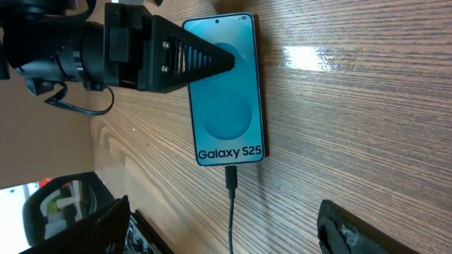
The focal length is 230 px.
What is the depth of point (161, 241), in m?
0.452
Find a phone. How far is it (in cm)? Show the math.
Location: (224, 94)
Edge pixels: (217, 15), (230, 163)
Size in the image = sqrt((230 - 217)**2 + (163 - 15)**2) = 149 px
Physical size ~ 14.5 cm
Distance from the camera = focal length * physical size / size in the image = 230 * 14.5 / 149 = 22.4 cm
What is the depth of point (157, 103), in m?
0.393
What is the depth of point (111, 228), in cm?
8.0
